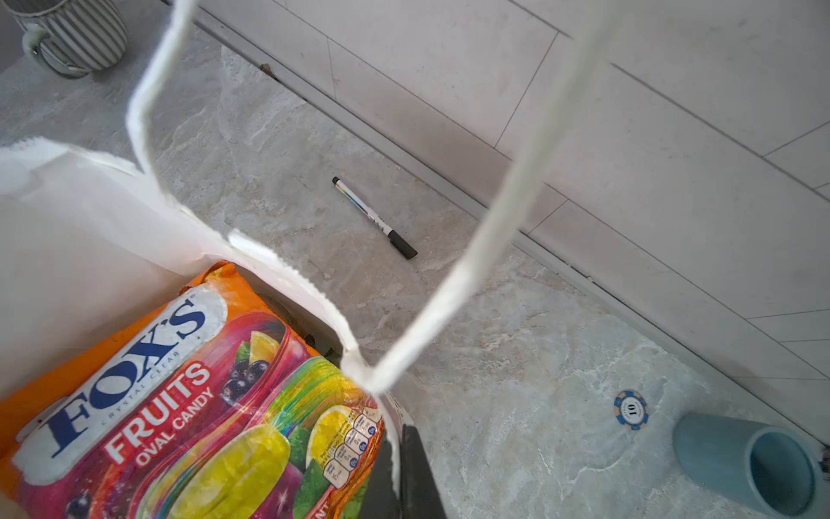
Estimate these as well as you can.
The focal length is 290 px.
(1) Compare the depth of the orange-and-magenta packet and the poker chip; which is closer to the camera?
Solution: The orange-and-magenta packet.
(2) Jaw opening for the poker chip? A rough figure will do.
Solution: 4 centimetres.
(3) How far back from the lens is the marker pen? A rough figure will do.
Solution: 37 centimetres.
